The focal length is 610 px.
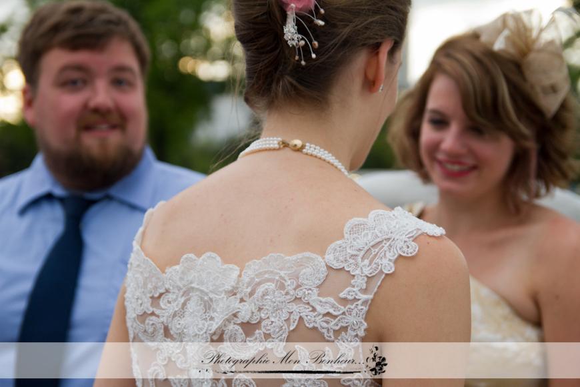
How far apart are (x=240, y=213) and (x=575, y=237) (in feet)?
6.11

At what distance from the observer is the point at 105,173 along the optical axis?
3.21m

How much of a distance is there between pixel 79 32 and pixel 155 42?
17.1m

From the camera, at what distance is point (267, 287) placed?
1.40 m

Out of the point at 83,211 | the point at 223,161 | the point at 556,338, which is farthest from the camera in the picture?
the point at 83,211

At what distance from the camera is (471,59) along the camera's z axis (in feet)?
9.68

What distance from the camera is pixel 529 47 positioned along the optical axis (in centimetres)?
290

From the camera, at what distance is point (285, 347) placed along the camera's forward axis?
1388 millimetres

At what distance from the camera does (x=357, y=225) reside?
1380mm

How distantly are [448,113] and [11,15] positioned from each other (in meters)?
18.0

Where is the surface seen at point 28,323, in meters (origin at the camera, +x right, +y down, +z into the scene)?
(-1.20, 0.59, 2.79)

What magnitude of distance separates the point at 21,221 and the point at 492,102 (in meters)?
2.44

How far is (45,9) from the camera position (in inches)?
131

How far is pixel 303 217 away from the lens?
1409 mm

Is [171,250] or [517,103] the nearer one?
[171,250]

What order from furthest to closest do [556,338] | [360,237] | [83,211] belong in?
[83,211]
[556,338]
[360,237]

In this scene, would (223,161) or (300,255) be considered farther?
(223,161)

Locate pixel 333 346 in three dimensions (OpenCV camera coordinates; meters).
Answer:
(0.10, 0.34, 1.36)

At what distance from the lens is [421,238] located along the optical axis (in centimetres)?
134

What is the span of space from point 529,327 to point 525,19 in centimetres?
144

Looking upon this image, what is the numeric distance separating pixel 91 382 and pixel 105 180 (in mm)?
1046

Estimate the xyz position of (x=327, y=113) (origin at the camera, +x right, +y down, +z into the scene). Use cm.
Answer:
(10, -20, 155)

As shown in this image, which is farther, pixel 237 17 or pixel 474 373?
pixel 474 373
